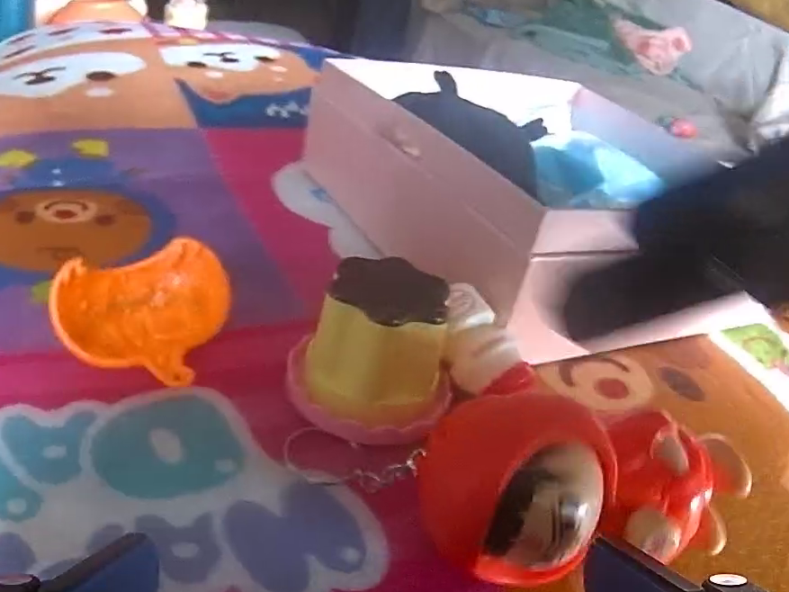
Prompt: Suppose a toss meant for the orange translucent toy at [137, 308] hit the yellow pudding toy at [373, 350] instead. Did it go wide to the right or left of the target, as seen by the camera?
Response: right

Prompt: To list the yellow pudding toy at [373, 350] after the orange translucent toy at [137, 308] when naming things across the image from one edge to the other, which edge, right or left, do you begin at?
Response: left

